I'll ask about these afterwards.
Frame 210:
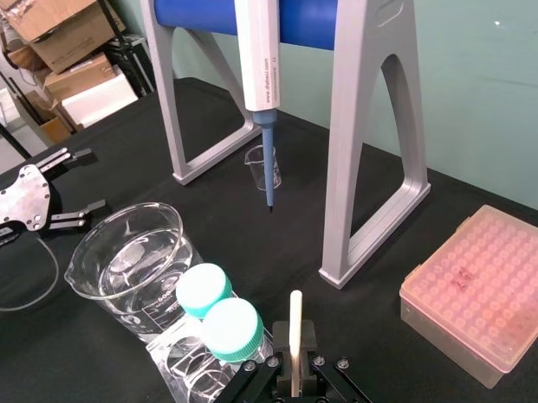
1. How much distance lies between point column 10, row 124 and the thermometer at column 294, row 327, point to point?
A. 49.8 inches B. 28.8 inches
A. 49.8 inches
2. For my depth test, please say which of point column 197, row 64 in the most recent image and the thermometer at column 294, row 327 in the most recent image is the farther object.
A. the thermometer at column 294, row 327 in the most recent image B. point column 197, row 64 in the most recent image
B. point column 197, row 64 in the most recent image
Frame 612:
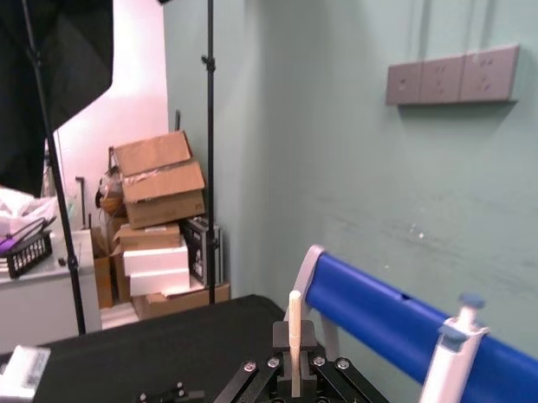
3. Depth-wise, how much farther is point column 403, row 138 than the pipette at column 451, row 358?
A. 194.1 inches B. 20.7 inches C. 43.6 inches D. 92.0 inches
B. 20.7 inches
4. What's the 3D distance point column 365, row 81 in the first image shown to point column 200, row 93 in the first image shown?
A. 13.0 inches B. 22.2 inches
B. 22.2 inches
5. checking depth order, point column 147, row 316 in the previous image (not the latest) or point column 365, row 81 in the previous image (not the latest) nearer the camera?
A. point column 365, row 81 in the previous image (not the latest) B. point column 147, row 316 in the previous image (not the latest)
A. point column 365, row 81 in the previous image (not the latest)
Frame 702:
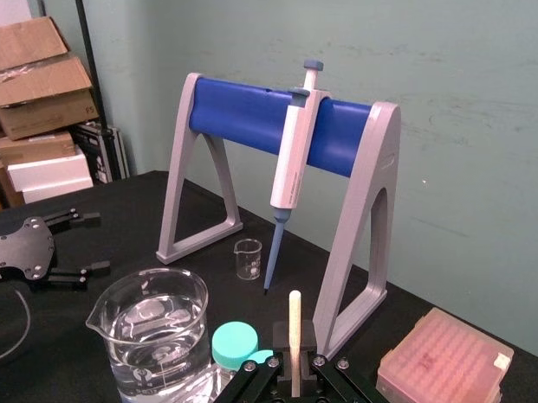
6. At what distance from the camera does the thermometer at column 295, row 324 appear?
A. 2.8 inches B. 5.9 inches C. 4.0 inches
B. 5.9 inches
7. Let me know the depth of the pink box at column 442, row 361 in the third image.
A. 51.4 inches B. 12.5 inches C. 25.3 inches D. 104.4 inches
B. 12.5 inches
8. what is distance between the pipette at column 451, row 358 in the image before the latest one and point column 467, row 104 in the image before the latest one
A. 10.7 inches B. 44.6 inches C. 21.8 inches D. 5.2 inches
C. 21.8 inches
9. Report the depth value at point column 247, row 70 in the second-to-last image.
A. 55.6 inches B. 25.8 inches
A. 55.6 inches
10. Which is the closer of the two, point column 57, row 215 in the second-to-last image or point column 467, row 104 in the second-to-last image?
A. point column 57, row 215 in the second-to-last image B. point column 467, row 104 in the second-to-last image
B. point column 467, row 104 in the second-to-last image
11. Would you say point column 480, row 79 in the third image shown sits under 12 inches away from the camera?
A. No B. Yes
A. No
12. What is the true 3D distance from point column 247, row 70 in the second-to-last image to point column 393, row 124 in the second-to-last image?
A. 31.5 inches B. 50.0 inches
A. 31.5 inches
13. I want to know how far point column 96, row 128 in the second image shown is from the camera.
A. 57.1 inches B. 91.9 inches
B. 91.9 inches
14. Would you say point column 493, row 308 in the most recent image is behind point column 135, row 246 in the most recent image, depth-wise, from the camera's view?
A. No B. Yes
B. Yes
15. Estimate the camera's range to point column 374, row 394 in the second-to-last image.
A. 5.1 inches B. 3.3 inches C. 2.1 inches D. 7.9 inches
A. 5.1 inches
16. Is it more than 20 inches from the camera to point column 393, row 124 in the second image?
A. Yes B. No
A. Yes
